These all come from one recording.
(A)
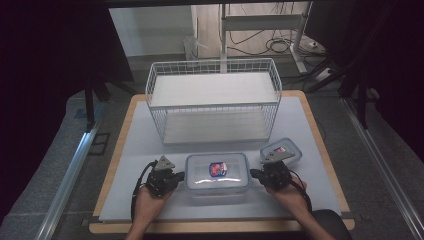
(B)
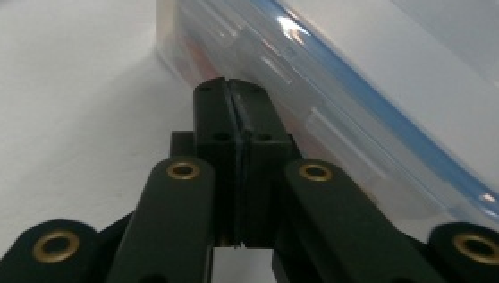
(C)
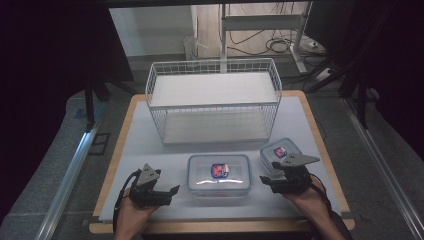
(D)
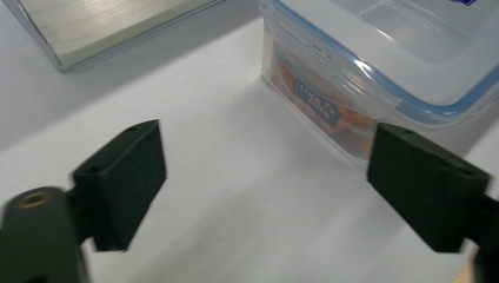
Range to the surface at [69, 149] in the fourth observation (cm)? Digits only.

16.4

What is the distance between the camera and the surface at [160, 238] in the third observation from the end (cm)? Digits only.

6.0

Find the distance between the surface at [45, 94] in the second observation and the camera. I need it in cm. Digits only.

13.2

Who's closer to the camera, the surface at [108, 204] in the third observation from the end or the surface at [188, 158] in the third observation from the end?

surface at [188, 158] in the third observation from the end

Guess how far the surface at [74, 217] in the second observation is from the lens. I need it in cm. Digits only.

11.9

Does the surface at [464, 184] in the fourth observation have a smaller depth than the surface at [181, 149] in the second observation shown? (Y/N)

Y

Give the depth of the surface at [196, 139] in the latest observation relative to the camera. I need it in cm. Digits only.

17.0

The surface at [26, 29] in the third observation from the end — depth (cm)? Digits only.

14.0

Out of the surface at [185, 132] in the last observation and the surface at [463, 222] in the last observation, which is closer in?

surface at [463, 222] in the last observation

